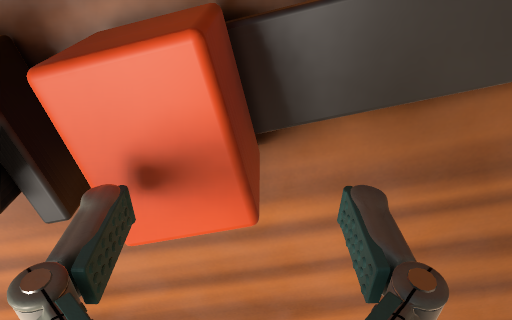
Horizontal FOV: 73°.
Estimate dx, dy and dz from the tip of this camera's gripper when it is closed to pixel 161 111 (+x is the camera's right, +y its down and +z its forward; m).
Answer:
(-0.024, -0.030, -0.005)

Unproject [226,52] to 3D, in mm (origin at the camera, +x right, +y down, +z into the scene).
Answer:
(-12, -43, 139)

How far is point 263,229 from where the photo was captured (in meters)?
0.230

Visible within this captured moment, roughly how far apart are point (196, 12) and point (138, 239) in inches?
3.67

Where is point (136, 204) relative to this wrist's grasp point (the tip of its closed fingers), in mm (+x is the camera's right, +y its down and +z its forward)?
(-40, 3, 16)

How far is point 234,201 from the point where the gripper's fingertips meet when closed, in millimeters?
15

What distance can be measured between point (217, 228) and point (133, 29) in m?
0.083

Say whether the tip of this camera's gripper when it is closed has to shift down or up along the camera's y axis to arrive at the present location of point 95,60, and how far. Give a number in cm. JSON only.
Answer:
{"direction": "up", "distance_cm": 4.4}

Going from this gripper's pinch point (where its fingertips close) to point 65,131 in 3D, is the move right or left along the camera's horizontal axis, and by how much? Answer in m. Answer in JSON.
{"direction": "left", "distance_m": 0.058}

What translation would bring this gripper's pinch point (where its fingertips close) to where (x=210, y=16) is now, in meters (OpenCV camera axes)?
(-0.010, -0.065, 0.005)

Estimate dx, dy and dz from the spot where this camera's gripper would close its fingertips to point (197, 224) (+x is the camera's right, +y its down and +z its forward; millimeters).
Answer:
(-17, 12, 21)

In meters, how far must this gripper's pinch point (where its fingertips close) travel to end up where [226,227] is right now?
0.026

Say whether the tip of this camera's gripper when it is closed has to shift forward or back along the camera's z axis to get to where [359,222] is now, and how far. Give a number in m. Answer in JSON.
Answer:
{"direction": "back", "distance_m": 0.018}

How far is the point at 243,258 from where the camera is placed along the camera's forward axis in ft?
0.802

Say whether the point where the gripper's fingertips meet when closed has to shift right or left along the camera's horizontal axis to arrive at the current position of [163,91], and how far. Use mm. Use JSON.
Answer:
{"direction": "left", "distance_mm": 23}

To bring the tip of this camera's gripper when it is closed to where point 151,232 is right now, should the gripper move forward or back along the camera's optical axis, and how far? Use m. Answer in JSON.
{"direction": "forward", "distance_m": 0.024}

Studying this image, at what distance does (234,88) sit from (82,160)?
63mm

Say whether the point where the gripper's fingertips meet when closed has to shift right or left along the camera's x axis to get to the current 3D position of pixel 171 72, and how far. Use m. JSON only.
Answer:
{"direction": "left", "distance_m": 0.019}

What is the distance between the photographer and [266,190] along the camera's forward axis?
8.39 inches

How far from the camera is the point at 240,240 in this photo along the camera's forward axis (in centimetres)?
23.5
